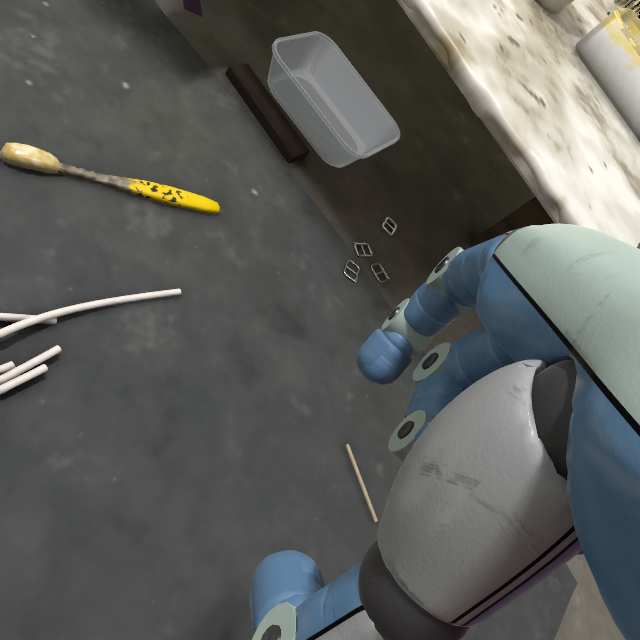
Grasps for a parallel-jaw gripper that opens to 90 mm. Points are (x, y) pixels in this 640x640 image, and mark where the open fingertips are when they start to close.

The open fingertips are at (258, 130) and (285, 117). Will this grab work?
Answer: Yes

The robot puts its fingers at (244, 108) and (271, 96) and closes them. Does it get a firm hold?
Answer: Yes

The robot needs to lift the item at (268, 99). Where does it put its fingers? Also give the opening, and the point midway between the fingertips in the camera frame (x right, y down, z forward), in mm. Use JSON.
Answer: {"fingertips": [[245, 114], [280, 107]], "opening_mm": 61, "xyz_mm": [-64, -236, 660]}

